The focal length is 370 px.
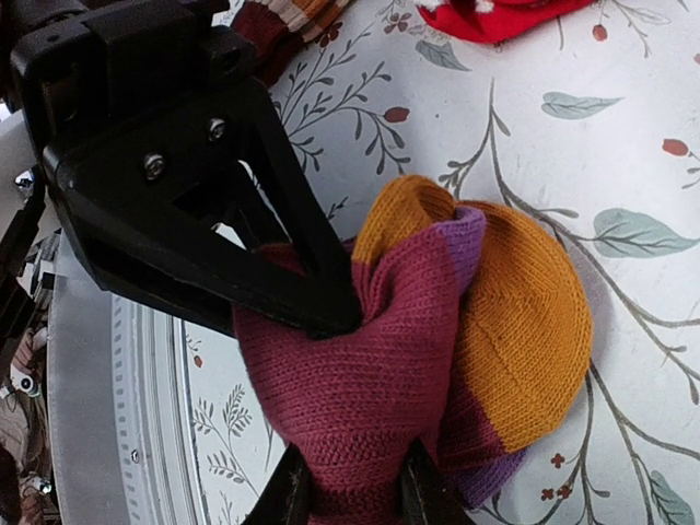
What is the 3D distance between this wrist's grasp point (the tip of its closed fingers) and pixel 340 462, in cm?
2.7

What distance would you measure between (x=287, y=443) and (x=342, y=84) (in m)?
0.147

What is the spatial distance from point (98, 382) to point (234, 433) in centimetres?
22.0

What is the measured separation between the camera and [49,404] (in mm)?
451

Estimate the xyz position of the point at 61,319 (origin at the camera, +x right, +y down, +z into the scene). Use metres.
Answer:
(-0.425, 0.087, 0.428)

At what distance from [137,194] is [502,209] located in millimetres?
93

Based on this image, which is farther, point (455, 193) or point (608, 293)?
point (455, 193)

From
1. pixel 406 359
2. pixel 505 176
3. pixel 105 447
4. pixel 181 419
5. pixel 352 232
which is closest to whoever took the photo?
pixel 406 359

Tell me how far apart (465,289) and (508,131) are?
55 millimetres

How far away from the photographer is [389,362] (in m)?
0.077

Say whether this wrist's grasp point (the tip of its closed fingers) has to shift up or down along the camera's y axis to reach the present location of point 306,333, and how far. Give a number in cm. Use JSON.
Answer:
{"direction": "up", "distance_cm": 3.5}

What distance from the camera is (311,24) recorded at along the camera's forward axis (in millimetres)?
172

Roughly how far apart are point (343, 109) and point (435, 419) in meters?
0.128

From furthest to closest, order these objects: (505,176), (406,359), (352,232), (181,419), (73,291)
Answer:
(73,291) → (181,419) → (352,232) → (505,176) → (406,359)

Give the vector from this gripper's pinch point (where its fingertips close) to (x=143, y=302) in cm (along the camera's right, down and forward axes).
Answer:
(-6.7, -3.9, 1.1)

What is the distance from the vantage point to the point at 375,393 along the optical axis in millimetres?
74

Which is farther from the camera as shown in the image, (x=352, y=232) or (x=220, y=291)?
(x=352, y=232)

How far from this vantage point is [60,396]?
1.288 ft

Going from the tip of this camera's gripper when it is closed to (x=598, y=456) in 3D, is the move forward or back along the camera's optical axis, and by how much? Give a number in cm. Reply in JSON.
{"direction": "back", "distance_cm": 2.0}

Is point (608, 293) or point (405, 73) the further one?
point (405, 73)

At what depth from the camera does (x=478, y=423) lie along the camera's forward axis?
87 millimetres

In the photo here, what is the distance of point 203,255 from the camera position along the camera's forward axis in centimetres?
7.8

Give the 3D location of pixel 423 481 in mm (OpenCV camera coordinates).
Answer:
(14, 45, 65)

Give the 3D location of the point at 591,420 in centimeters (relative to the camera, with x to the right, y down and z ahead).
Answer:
(6.3, 4.2, 7.8)

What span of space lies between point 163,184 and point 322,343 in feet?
0.177

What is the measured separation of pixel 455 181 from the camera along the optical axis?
0.382 ft

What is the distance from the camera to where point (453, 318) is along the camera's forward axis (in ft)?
0.276
